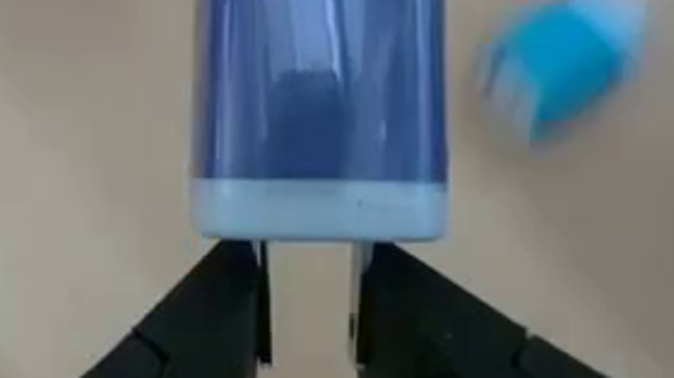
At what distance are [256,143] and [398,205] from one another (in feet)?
0.053

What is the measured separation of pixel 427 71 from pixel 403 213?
1.5 cm

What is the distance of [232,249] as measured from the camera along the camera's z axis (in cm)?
10.0

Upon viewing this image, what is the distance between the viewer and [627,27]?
8.60 inches

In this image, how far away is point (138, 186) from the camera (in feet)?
0.726

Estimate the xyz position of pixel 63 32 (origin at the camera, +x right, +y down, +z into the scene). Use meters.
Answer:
(-0.085, -0.049, 0.231)

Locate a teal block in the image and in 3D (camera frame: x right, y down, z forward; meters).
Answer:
(566, 51), at (0.059, -0.037, 0.213)

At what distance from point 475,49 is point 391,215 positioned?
169mm

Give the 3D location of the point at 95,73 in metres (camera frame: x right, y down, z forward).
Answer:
(-0.074, -0.035, 0.229)

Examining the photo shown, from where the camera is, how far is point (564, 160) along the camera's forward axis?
0.774ft

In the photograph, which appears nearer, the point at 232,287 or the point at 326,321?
the point at 232,287

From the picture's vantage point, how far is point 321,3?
81mm

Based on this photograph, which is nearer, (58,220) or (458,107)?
(58,220)

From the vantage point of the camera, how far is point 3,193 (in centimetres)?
21.6

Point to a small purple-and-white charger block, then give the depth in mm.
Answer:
(321, 80), 81 mm

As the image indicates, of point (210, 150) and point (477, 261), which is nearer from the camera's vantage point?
point (210, 150)

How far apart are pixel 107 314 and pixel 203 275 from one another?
13.2 centimetres

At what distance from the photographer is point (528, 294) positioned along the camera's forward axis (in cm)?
22.4

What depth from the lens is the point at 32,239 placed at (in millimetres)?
214
